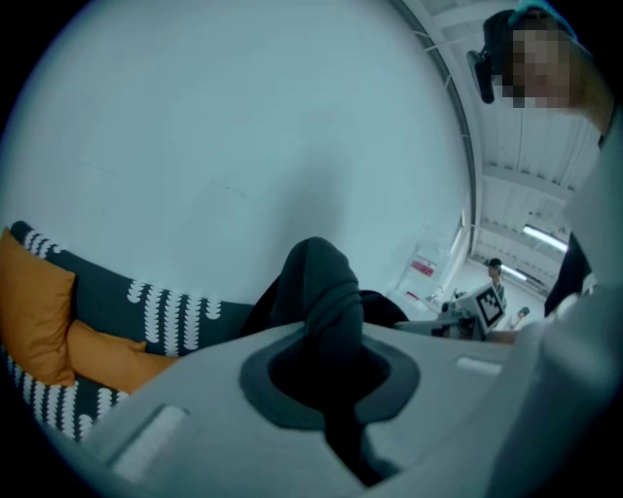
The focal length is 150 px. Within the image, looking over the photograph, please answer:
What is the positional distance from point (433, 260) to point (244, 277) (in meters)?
1.39

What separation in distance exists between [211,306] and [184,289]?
118 millimetres

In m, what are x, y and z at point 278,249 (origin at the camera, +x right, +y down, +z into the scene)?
(-0.140, 0.006, 0.533)

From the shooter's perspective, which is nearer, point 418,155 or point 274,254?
point 274,254

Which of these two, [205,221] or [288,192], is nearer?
[205,221]

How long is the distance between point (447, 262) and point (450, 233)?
2.991ft

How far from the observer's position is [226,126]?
301mm

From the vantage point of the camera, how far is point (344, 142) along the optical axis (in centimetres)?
49.7

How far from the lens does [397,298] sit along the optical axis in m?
1.16

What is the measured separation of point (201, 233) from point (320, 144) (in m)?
0.50

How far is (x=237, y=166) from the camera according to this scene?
1.199 feet

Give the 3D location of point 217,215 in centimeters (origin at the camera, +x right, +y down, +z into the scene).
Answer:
(-30.0, -9.8, 38.9)

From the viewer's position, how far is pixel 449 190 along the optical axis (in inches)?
45.63

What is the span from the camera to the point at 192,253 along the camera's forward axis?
382 millimetres

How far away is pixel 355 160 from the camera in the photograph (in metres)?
0.55

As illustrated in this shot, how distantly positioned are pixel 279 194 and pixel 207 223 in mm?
245

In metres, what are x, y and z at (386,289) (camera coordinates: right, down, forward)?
(0.572, 0.339, 1.109)

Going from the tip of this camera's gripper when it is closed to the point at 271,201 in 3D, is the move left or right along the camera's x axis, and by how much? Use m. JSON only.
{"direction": "left", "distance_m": 0.158}

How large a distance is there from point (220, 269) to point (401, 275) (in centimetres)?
129.5

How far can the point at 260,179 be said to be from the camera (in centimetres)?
41.4

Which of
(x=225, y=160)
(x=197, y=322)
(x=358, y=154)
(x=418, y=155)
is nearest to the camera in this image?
(x=225, y=160)

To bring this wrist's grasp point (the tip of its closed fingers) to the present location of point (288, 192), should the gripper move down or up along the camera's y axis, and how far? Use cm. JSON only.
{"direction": "up", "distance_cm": 24.3}

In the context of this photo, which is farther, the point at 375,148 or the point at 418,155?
the point at 418,155

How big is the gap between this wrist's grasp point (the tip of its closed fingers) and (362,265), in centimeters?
75.2

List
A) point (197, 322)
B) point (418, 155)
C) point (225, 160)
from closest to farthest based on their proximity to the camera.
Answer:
point (225, 160)
point (197, 322)
point (418, 155)

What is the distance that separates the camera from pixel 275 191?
1.483 feet

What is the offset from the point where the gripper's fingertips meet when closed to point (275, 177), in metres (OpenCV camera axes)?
(-0.139, -0.280, 0.325)
